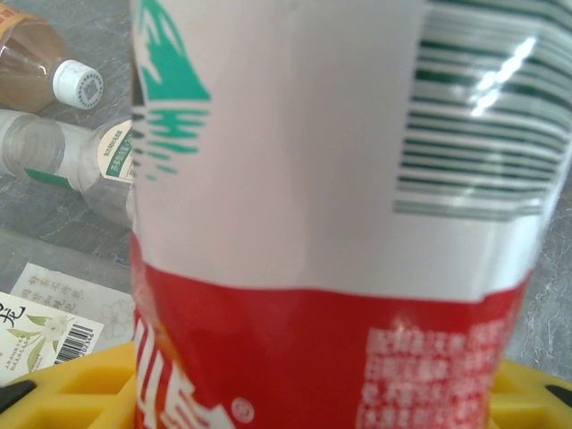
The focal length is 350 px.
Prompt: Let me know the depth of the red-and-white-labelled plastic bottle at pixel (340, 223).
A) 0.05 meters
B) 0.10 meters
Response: A)

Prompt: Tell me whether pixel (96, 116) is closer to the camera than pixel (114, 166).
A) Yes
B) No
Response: B)

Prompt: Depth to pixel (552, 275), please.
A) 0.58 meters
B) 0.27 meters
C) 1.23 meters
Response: B)

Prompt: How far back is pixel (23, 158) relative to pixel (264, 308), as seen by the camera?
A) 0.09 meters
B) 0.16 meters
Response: B)

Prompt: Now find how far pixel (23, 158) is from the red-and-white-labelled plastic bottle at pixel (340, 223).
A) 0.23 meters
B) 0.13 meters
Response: A)

